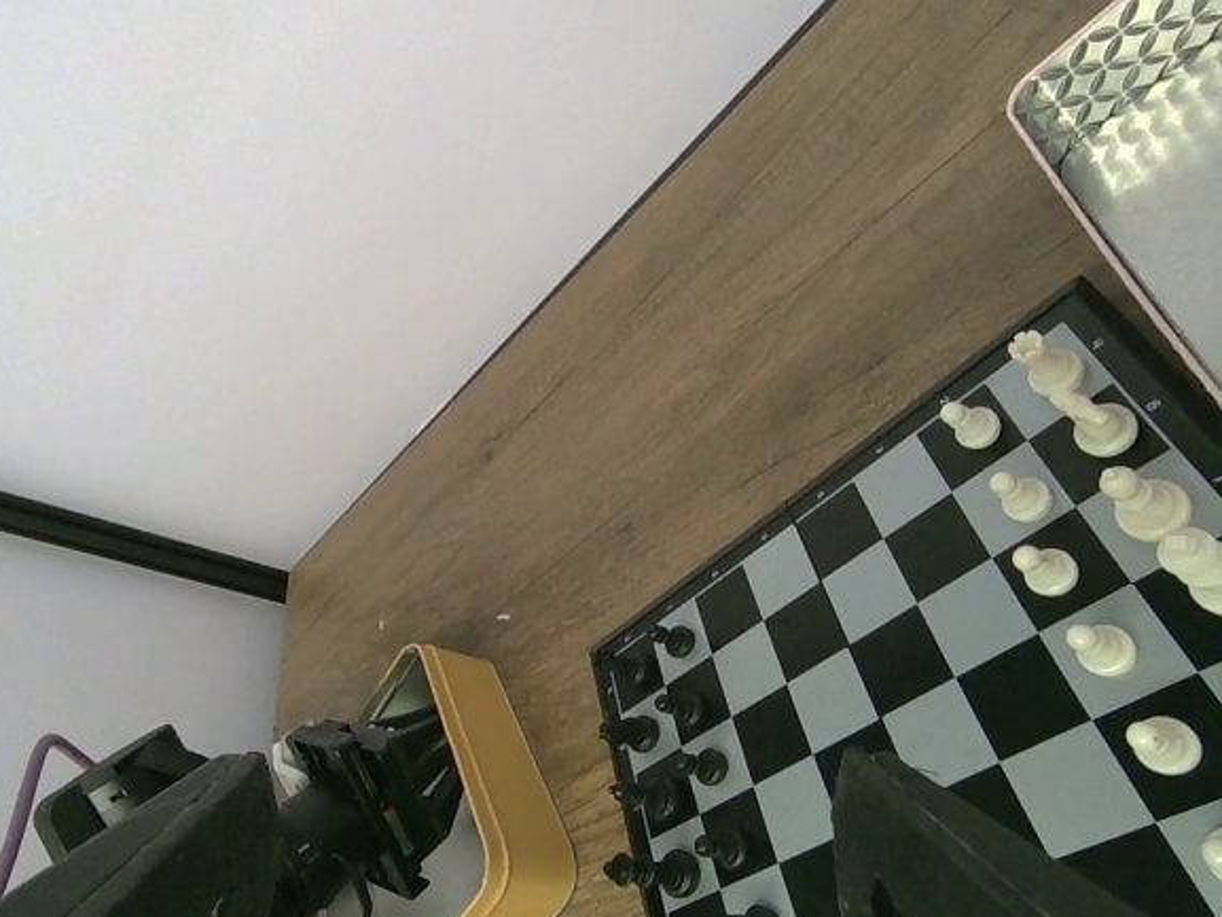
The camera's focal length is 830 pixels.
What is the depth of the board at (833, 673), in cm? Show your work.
Physical size ≈ 25.3 cm
Edges: (607, 715), (1198, 606)
Size in the image = √((1198 - 607)² + (715 - 606)²) = 601 px
Distance = focal length × physical size / size in the image = 830 × 25.3 / 601 = 34.9 cm
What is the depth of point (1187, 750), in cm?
22.8
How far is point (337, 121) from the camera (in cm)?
54.9
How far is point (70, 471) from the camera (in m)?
0.800
